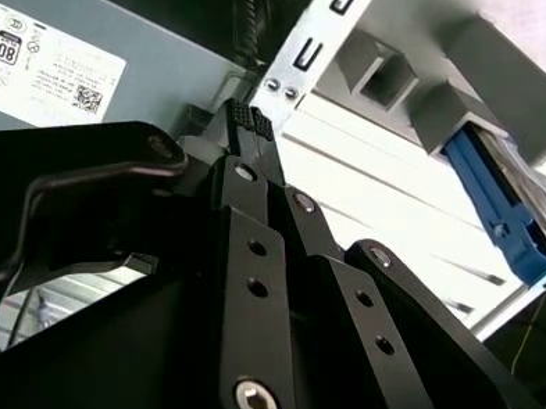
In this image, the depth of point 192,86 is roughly 20.3 centimeters.
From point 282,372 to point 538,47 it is 35.6 centimeters.
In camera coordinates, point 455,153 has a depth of 35.1 centimeters.
